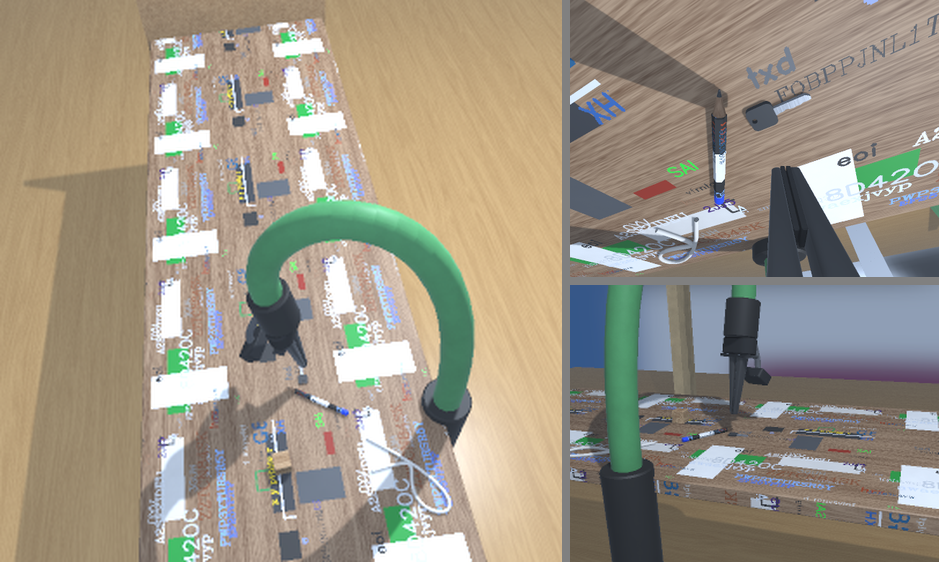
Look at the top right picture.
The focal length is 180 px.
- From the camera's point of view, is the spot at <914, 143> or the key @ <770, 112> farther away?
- Looks like the spot at <914, 143>.
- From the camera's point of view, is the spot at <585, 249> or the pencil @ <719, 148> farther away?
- Looks like the spot at <585, 249>.
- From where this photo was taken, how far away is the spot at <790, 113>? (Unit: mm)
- It's roughly 129 mm from the lens.
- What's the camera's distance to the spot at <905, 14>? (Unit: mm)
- Looks like 92 mm.
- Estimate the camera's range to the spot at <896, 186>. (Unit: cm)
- I'd say 20.3 cm.
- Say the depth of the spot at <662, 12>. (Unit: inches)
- The camera is 3.4 in from the spot at <662, 12>.
